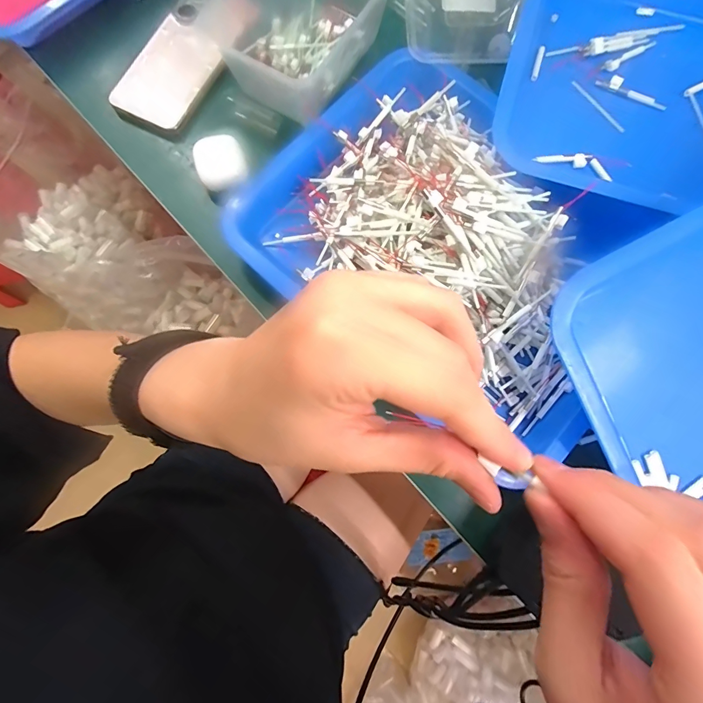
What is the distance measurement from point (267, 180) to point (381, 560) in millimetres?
460

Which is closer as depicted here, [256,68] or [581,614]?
[581,614]

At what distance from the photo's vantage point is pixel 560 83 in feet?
1.049

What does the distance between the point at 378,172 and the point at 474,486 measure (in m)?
0.279

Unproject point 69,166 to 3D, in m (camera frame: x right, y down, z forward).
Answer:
(-0.598, -0.393, 0.812)

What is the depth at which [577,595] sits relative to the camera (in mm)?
120

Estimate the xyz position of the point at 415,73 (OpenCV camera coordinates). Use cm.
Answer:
(5.9, -25.4, 34.9)

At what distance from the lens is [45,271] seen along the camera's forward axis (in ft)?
2.263

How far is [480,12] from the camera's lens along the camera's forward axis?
372 mm

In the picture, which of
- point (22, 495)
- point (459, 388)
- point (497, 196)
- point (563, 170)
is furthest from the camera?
point (563, 170)

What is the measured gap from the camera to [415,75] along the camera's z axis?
0.349 m

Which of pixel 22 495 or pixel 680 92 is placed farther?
pixel 680 92

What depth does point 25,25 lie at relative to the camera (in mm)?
364

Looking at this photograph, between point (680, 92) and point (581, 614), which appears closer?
point (581, 614)

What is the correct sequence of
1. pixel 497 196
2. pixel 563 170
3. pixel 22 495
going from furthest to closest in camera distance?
1. pixel 563 170
2. pixel 497 196
3. pixel 22 495

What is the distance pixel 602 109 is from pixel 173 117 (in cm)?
38.4

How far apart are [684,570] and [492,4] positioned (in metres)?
0.481

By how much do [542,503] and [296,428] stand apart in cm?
8.5

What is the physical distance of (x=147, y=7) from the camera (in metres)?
0.415

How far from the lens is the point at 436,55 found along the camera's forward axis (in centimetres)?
36.4

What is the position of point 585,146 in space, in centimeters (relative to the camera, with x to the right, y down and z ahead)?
(19.2, -16.7, 31.3)

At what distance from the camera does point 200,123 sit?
0.372m

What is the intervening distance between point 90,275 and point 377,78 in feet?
2.025
